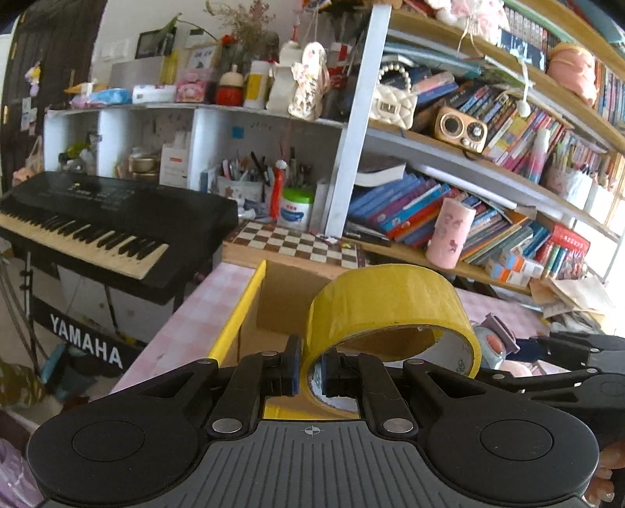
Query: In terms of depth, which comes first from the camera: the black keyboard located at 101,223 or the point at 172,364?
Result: the point at 172,364
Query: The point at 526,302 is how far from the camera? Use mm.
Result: 707 millimeters
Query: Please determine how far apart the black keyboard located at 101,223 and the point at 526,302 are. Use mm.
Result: 1176 millimeters
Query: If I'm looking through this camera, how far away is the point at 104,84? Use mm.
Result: 781 millimeters
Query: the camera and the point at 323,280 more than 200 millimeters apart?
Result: yes
